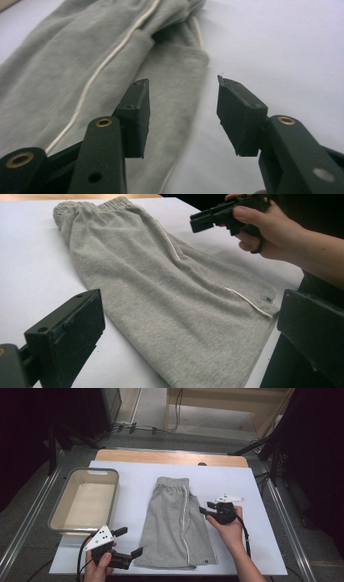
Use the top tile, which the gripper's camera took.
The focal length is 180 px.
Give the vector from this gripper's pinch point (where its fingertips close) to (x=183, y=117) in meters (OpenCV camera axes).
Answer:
(0.002, 0.012, 0.041)

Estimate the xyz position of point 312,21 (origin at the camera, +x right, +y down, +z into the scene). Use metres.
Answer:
(0.158, -0.085, 0.197)

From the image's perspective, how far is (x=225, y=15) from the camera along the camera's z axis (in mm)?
219

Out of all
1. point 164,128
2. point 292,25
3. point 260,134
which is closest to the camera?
point 260,134

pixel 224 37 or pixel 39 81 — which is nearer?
pixel 39 81

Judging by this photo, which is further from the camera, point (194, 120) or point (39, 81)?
point (39, 81)

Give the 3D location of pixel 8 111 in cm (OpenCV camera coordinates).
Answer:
(-15.8, 1.4, 17.0)

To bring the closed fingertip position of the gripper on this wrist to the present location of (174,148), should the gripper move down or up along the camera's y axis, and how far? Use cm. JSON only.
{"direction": "down", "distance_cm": 3.5}

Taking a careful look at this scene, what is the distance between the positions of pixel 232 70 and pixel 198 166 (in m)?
0.097

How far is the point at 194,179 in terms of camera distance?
0.128 m

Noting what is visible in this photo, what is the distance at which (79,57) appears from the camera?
0.177m

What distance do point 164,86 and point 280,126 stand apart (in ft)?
0.376

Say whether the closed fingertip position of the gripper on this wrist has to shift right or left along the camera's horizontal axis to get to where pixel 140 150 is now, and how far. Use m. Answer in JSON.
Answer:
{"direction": "left", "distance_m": 0.023}

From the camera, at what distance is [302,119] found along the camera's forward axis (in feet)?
0.464

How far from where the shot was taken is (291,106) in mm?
148

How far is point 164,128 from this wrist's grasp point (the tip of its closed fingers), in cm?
4.6

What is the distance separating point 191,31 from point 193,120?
103 millimetres

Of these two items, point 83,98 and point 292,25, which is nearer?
point 83,98

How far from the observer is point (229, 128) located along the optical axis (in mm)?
89

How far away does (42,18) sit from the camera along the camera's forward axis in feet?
0.848

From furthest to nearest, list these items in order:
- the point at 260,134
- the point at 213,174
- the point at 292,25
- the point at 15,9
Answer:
the point at 15,9
the point at 292,25
the point at 213,174
the point at 260,134

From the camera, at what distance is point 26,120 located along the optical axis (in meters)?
0.161

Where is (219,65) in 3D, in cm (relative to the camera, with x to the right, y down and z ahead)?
(4.9, -3.2, 17.9)

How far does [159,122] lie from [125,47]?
0.071 m

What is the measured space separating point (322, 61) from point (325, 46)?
0.070ft

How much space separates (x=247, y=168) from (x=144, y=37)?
13.5cm

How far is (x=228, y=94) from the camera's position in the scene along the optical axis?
0.091 meters
